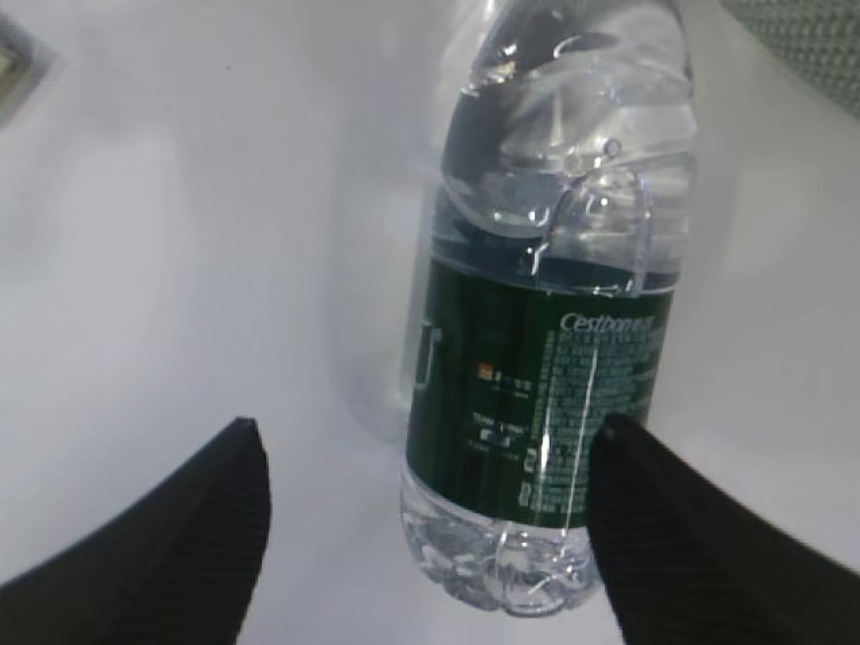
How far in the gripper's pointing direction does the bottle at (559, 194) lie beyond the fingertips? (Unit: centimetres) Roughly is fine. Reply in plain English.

The fingertips would draw level with the bottle at (559, 194) after a forward move of 3 cm.

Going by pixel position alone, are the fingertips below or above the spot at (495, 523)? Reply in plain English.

In the image, the fingertips are above the spot at (495, 523).

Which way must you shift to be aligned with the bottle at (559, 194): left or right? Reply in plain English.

The side of the gripper that the bottle at (559, 194) is on is the right.

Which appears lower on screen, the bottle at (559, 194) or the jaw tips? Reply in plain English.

In the image, the jaw tips appear lower than the bottle at (559, 194).

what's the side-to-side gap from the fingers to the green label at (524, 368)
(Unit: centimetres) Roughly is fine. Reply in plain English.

The off-center distance of the green label at (524, 368) from the gripper centerline is 2 cm to the right.

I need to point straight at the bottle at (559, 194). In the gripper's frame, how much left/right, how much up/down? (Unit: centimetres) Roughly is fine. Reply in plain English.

The sideways and vertical offset from the gripper's axis to the bottle at (559, 194) is 3 cm to the right and 4 cm up.

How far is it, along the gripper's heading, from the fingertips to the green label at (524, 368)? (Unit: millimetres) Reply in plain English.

Along where the gripper points, the separation between its tips and the green label at (524, 368) is 18 mm.

